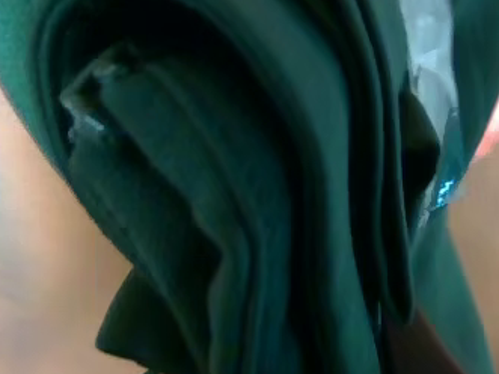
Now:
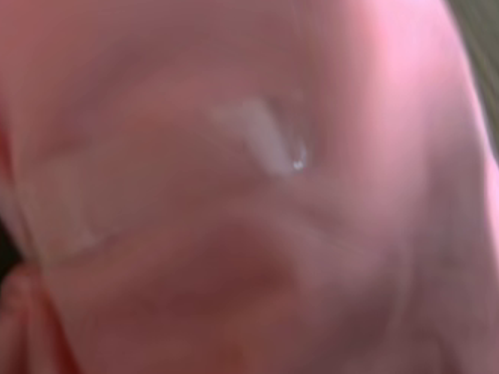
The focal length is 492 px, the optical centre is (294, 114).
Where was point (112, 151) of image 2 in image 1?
out of view
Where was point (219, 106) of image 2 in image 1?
out of view
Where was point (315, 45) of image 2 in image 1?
out of view
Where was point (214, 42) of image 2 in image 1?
out of view
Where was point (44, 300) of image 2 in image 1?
on the gripper
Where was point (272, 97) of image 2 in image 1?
out of view
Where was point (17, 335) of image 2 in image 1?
on the gripper
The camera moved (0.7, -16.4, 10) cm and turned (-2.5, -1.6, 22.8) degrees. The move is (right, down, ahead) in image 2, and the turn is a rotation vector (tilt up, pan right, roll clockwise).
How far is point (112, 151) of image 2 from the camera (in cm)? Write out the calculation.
Match in image 1: out of view, so can't triangulate
Depth by eye: about 10.7 cm
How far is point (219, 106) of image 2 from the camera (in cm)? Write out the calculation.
Match in image 1: out of view, so can't triangulate
Depth by eye: about 12.1 cm
